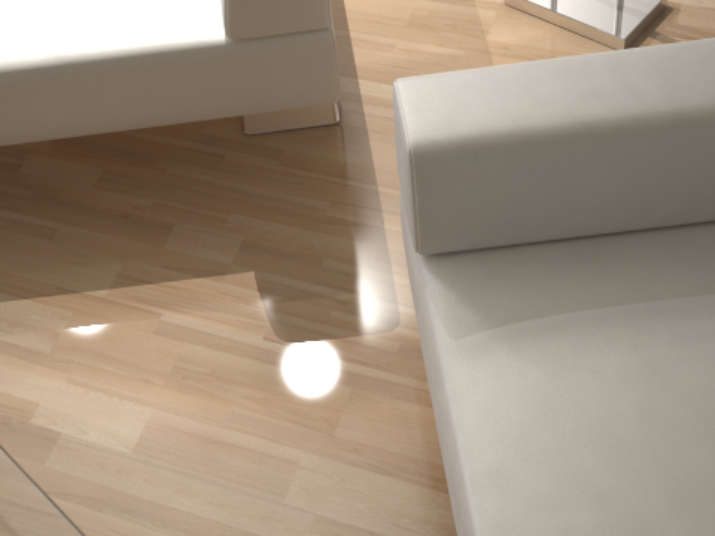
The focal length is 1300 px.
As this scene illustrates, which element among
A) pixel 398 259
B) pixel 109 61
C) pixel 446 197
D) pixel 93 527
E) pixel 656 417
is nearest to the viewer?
pixel 656 417

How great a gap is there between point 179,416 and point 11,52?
0.71m

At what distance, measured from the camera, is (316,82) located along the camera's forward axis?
93.7 inches

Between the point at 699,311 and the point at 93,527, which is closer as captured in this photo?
the point at 699,311

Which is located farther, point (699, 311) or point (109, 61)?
point (109, 61)

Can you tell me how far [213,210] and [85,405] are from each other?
48 centimetres

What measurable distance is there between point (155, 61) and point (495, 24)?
2.84 ft

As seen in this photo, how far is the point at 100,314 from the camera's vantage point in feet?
7.85

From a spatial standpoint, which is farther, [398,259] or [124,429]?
[398,259]

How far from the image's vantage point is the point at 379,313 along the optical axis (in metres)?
2.36

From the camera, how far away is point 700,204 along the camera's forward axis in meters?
1.92

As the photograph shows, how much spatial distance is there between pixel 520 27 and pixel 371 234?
2.14ft

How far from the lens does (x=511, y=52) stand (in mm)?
2770

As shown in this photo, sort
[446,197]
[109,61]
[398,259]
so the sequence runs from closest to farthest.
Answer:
[446,197]
[109,61]
[398,259]

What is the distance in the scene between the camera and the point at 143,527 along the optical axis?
2123 millimetres

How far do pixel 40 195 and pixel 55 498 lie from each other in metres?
0.68

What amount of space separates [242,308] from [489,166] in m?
0.71

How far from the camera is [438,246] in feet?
6.32

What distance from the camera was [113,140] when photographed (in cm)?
267

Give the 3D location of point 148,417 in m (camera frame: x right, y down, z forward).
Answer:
(-0.36, 0.25, 2.25)

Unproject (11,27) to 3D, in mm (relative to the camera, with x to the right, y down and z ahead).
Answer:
(-635, -438, 2320)

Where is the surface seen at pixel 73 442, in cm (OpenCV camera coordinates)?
(-48, 29, 222)

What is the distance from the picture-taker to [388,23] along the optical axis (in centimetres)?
286
